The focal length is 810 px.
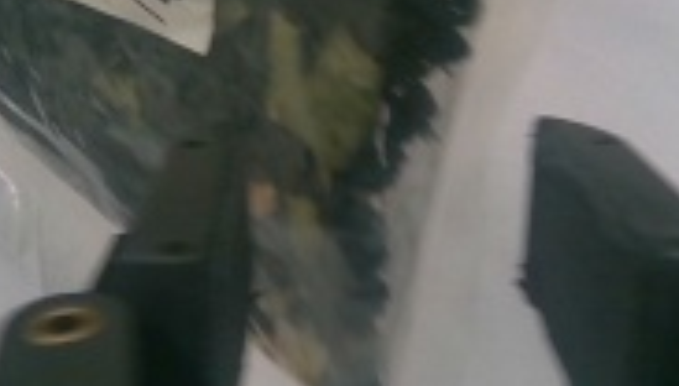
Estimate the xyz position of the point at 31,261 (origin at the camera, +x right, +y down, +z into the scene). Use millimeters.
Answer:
(-80, 18, 208)

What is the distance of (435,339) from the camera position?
18.7 cm

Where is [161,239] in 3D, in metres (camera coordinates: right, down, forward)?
(-0.017, 0.004, 0.079)

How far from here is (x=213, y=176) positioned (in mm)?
91

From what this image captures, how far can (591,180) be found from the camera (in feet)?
0.280

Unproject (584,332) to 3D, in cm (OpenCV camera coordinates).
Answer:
(2.5, 1.4, 8.6)

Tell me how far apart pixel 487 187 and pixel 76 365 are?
0.163 m

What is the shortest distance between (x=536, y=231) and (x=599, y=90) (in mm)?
157

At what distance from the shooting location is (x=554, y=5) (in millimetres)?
269

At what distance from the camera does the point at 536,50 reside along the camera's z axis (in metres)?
0.254

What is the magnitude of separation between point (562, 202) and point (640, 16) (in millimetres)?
199

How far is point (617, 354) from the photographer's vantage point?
78 mm

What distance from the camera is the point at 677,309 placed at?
73mm

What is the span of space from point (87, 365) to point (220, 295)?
1.7 cm

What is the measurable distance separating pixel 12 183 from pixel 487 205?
0.133 meters

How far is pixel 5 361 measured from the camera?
6.7 cm

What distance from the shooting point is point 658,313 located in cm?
7.4
